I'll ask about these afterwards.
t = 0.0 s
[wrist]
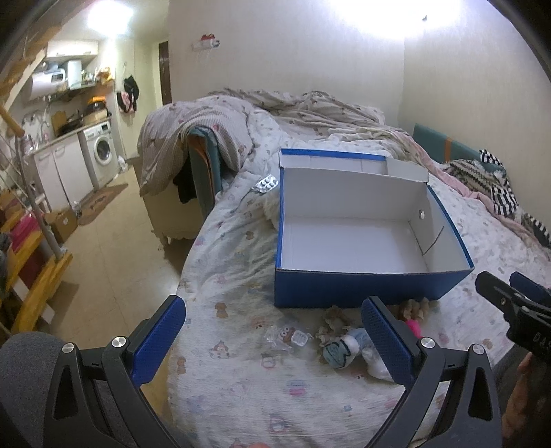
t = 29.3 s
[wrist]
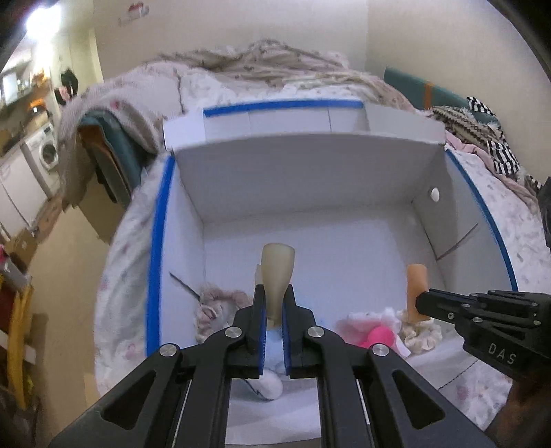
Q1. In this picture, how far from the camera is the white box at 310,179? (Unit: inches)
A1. 9.3 in

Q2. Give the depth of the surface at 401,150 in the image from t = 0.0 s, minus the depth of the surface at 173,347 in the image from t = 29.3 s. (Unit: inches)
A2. 38.2 in

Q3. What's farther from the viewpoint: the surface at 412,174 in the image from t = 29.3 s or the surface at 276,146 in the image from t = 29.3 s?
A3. the surface at 412,174 in the image from t = 29.3 s

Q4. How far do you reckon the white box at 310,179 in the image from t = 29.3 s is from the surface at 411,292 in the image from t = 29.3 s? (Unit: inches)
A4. 6.4 in

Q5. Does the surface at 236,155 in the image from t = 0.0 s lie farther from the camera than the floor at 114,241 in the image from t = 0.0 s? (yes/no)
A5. no

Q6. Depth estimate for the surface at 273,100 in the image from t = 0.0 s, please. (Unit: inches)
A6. 55.1 in

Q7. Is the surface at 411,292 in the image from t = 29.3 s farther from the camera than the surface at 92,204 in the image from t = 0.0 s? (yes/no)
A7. no

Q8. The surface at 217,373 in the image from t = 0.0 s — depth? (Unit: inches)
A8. 9.3 in

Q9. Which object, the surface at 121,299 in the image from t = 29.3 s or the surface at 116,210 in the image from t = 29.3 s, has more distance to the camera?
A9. the surface at 116,210 in the image from t = 29.3 s

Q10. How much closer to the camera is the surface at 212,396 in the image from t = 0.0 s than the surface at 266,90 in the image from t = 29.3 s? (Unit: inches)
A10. 29.5 in

